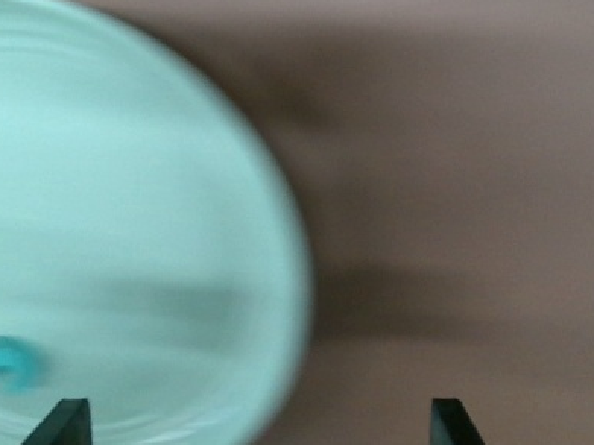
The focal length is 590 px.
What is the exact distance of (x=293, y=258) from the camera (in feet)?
0.64

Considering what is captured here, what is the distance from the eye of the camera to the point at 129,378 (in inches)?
9.30

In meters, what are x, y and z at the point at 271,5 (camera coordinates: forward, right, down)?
(0.187, -0.008, -0.070)

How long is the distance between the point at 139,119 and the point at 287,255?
0.220ft

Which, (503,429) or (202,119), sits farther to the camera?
(503,429)

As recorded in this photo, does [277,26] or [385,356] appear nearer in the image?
[277,26]

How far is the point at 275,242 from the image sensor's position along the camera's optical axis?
7.70 inches

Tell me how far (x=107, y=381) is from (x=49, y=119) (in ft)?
0.35

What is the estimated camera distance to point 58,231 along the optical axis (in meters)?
0.21

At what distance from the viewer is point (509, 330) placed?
228 millimetres

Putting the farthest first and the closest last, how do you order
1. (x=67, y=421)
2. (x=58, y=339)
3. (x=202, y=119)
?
(x=58, y=339), (x=202, y=119), (x=67, y=421)

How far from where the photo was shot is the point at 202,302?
221 mm

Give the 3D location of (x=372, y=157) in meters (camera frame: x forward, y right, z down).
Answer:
(0.205, 0.026, -0.023)

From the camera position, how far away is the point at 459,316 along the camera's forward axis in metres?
0.23

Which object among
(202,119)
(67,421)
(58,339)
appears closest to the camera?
(67,421)

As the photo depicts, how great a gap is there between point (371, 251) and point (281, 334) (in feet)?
0.15

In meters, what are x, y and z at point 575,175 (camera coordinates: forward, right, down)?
(0.204, 0.097, -0.017)

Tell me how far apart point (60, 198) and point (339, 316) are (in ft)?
0.37

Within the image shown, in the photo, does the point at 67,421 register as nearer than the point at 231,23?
Yes

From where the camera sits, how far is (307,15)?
18.8 centimetres

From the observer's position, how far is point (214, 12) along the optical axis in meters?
0.19

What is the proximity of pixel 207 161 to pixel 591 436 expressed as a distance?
0.633ft
